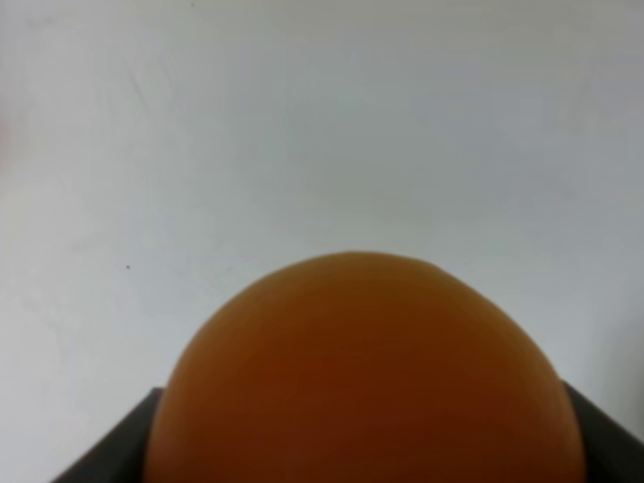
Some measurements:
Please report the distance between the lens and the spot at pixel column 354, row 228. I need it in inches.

8.4 in

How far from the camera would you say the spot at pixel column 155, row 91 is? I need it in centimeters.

20.0 cm

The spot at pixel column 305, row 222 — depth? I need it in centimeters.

21.1 cm

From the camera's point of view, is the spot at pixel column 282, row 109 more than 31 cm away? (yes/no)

no

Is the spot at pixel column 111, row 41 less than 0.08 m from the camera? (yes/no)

no

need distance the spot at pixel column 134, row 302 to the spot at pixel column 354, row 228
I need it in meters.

0.071 m

